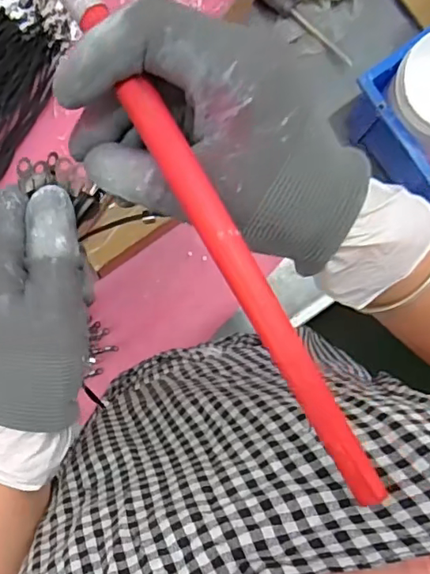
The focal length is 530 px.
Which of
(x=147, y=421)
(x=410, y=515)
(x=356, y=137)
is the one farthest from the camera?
(x=356, y=137)

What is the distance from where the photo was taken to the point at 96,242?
54.5cm

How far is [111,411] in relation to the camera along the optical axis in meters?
0.36

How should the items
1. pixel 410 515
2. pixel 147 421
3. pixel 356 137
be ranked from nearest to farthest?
pixel 410 515, pixel 147 421, pixel 356 137

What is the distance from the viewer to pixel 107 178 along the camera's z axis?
238 millimetres

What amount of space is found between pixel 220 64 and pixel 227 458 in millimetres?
167

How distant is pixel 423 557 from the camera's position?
179mm

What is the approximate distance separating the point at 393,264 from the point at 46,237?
0.16m

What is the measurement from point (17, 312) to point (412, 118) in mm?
459

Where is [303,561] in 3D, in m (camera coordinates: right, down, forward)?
(0.031, 0.097, 0.182)

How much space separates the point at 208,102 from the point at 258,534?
166 mm

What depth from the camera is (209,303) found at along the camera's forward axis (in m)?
0.59

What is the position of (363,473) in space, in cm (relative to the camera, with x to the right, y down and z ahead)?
(5.5, 7.0, 20.0)

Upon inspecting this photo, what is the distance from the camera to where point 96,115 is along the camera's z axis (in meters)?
0.24

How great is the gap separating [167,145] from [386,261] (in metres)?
0.11

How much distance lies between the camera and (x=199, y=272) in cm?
58.8

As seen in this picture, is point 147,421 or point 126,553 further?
point 147,421

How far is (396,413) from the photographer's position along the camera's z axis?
240 millimetres

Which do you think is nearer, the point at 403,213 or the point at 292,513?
the point at 292,513

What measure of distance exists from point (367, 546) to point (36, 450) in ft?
0.51

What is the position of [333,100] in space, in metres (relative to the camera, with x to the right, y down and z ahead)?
(0.124, -0.199, 0.646)

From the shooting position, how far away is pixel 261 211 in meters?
0.23
